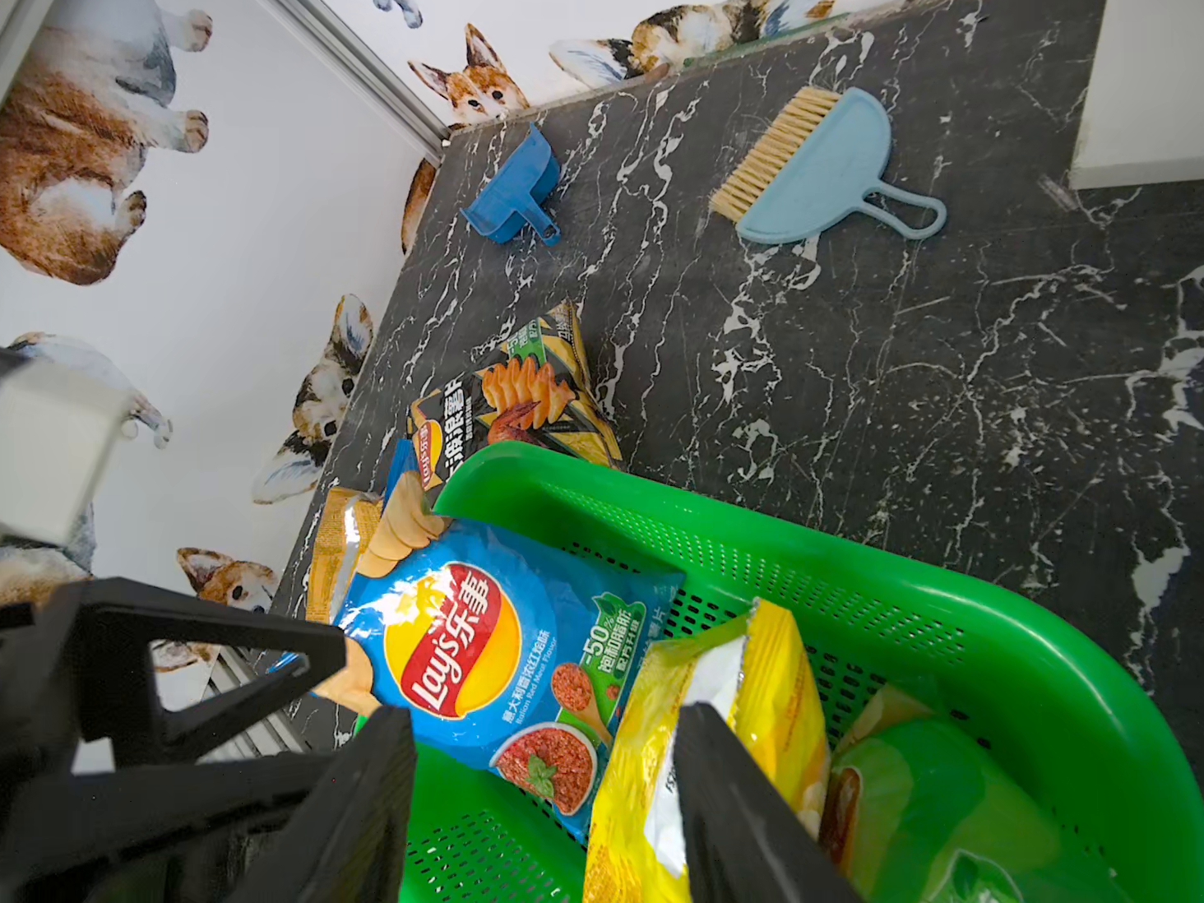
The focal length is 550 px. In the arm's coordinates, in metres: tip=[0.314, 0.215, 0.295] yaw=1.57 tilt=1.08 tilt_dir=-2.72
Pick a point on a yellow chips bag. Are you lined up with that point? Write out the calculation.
Yellow chips bag: pixel (741, 668)
Spot straight below the gripper: (848, 729)
Offset right in the image ≈ 0.005 m (measured in the arm's xy plane; from this camera angle, the point appears left of the landing spot)
Offset up in the image ≈ 0.015 m
Image right, in the arm's axes = (cos(yaw), sin(yaw)) = (cos(1.57), sin(1.57)) = (0.001, 1.000)
Image up, in the arm's axes = (-sin(yaw), cos(yaw)) = (-1.000, 0.001)
Move = offset right · image right + offset up · image up = 0.005 · (0.001, 1.000) + 0.015 · (-1.000, 0.001) = (-0.015, 0.005) m
Goal = tip + move = (0.314, 0.215) + (-0.015, 0.005) = (0.299, 0.220) m
Length of the move = √((-0.015)² + 0.005²) = 0.016 m
Lined up (within 0.02 m)? 0.016 < 0.02, so yes
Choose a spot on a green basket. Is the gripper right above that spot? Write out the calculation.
Green basket: pixel (905, 620)
Spot straight below the gripper: (848, 729)
Offset right in the image ≈ 0.037 m
Offset up in the image ≈ 0.040 m
Image right, in the arm's axes = (cos(yaw), sin(yaw)) = (cos(1.57), sin(1.57)) = (0.001, 1.000)
Image up, in the arm's axes = (-sin(yaw), cos(yaw)) = (-1.000, 0.001)
Move = offset right · image right + offset up · image up = 0.037 · (0.001, 1.000) + 0.040 · (-1.000, 0.001) = (-0.040, 0.037) m
Goal = tip + move = (0.314, 0.215) + (-0.040, 0.037) = (0.274, 0.252) m
Length of the move = √((-0.040)² + 0.037²) = 0.054 m
Lined up (within 0.02 m)? 0.054 ≥ 0.02, so no
